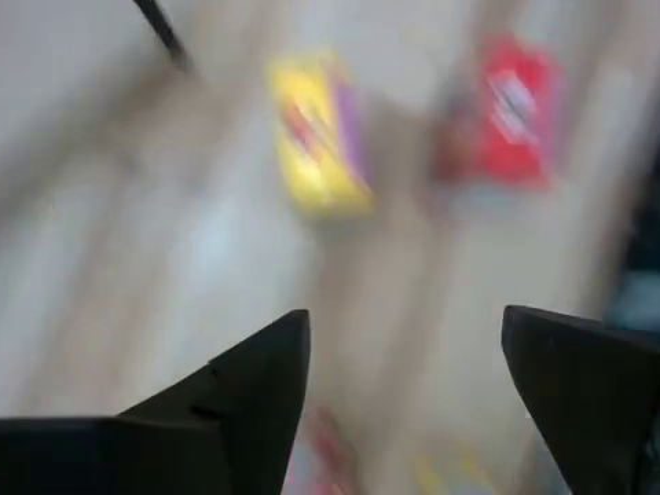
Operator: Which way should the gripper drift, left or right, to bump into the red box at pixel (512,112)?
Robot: right
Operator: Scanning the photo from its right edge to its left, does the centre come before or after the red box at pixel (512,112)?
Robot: after
